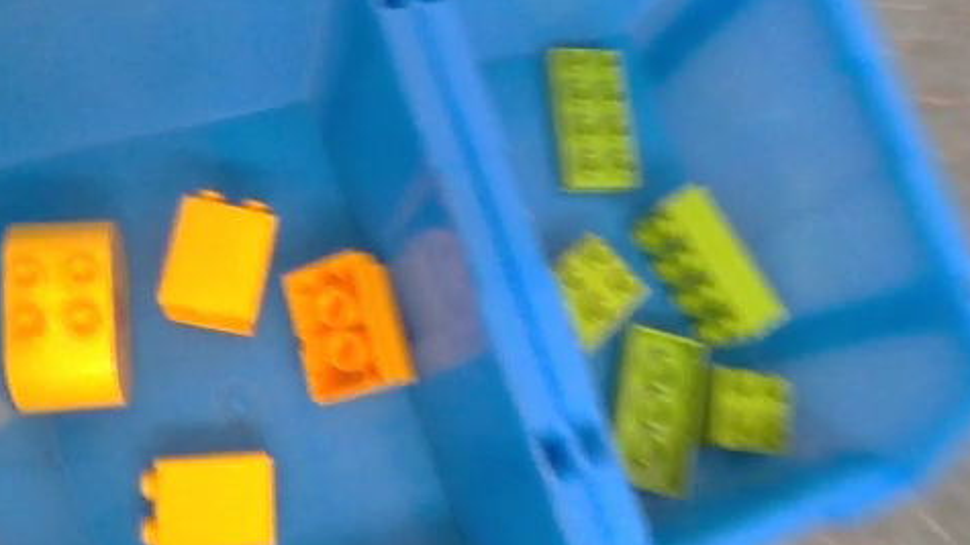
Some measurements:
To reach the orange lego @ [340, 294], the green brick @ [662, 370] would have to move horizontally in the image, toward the left.
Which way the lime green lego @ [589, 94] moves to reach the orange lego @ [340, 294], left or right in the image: left.
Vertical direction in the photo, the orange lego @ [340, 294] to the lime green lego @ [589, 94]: up.
